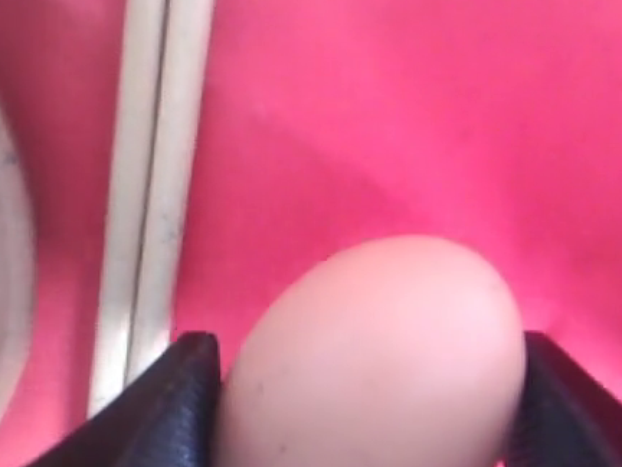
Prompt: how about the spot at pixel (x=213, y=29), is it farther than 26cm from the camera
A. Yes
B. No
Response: B

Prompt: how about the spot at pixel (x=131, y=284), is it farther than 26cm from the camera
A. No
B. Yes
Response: A

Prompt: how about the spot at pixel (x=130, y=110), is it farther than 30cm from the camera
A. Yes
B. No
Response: B

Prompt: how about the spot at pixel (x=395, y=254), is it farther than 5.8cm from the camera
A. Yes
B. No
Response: A

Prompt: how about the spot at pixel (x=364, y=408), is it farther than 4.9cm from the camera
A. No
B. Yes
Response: B

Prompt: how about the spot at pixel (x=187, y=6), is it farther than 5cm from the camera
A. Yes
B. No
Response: A

